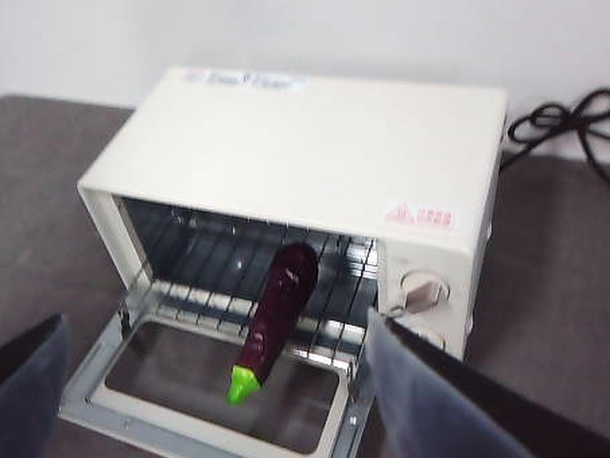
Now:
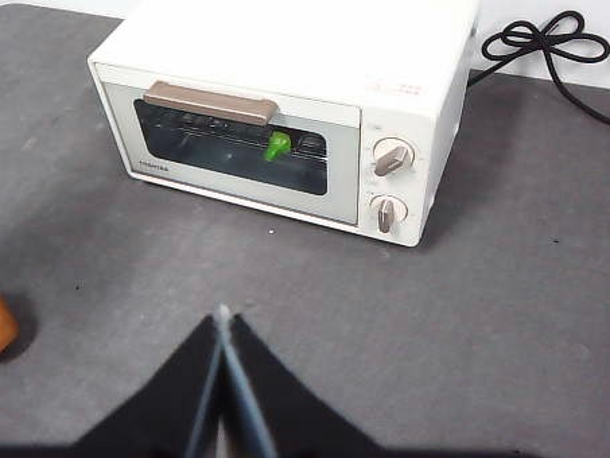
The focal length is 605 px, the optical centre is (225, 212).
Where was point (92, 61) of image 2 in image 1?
[82, 188]
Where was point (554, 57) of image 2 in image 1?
[589, 138]
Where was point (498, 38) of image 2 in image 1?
[526, 121]
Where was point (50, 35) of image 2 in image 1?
[47, 129]
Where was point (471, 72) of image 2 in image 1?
[500, 160]
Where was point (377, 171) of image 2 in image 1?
[408, 308]
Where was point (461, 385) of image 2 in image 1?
out of view
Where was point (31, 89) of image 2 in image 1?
[28, 192]
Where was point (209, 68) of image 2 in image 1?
[209, 194]
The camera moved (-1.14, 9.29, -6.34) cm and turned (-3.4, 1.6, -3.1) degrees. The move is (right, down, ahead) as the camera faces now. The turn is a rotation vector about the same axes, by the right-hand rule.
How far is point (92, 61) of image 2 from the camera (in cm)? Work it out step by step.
In image 1: (82, 188)
Lens distortion: small
With the camera's turn undone = (82, 188) rotated by (3.4, -1.6, 3.1) degrees = (66, 143)
Parallax in y = 143 - 61 = 82 px
Pixels from centre = 143 - 212 = -69 px
Depth = (focal length × move down - pixels from centre × move ahead) / parallax = (605 × 9.29 - (-69) × (-6.34)) / 82 = (5620.45 - 437.46) / 82 = 5182.99 / 82 = 63.2 cm
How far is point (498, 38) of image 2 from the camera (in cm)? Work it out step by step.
In image 1: (526, 121)
Lens distortion: small
With the camera's turn undone = (526, 121) rotated by (3.4, -1.6, 3.1) degrees = (513, 101)
Parallax in y = 101 - 38 = 63 px
Pixels from centre = 101 - 212 = -111 px
Depth = (focal length × move down - pixels from centre × move ahead) / parallax = (605 × 9.29 - (-111) × (-6.34)) / 63 = (5620.45 - 703.74) / 63 = 4916.71 / 63 = 78.0 cm
